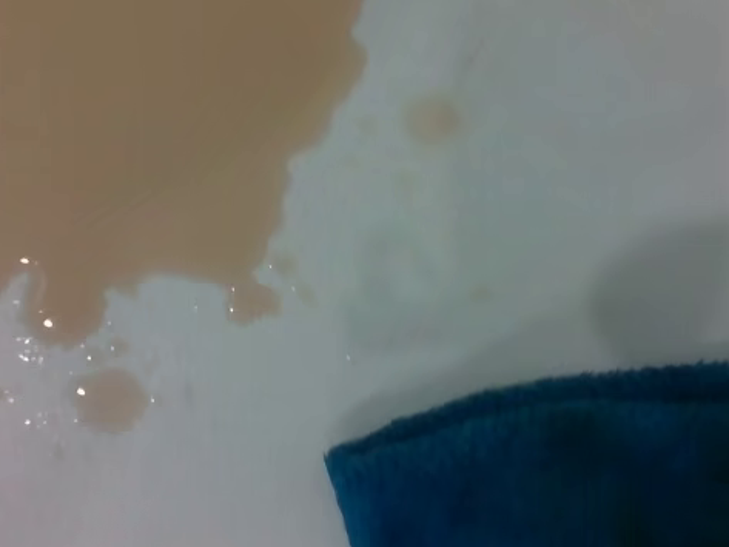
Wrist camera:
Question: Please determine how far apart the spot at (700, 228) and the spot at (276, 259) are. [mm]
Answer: about 89 mm

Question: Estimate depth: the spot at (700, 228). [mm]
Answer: about 196 mm

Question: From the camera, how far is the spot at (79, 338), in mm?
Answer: about 199 mm

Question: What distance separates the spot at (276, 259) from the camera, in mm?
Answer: about 197 mm

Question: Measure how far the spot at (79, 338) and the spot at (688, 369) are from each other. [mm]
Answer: about 128 mm

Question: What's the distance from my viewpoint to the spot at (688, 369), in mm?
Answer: about 196 mm

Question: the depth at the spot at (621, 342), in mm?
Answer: about 197 mm

